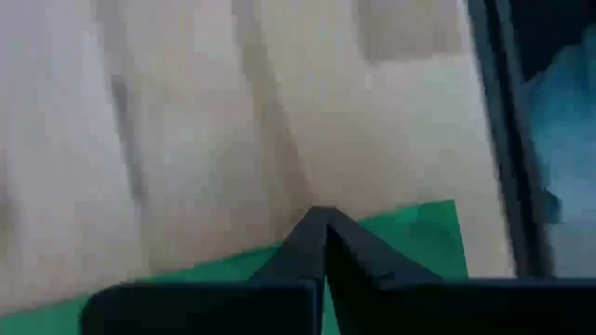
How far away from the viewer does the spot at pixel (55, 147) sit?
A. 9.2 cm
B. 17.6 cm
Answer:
A.
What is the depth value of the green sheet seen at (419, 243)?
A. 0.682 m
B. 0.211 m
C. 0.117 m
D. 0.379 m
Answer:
C.
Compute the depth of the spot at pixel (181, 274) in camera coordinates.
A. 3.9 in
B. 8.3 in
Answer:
A.
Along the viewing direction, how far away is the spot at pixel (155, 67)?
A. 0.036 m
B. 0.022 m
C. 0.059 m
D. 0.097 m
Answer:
D.
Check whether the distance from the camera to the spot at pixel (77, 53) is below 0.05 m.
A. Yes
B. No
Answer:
B.
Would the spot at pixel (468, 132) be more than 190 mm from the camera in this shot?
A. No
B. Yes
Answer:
A.
